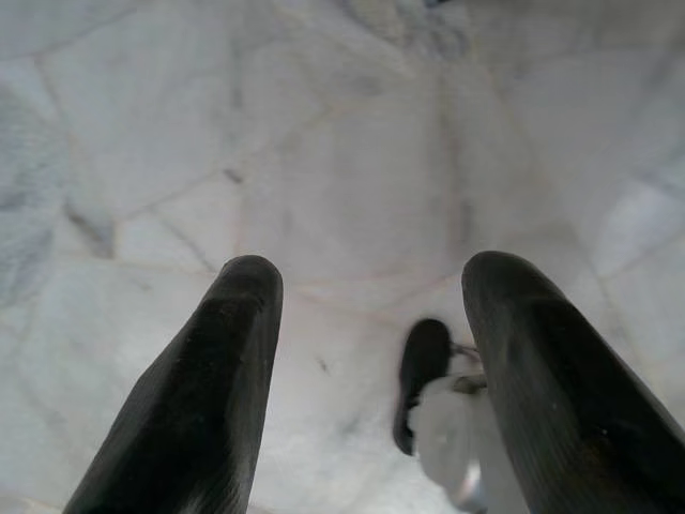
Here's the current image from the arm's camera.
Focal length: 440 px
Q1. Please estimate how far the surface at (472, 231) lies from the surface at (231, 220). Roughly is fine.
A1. 0.38m

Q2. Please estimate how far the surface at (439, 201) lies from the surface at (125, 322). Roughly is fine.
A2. 0.53m

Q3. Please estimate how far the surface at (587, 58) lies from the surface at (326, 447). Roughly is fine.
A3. 0.81m

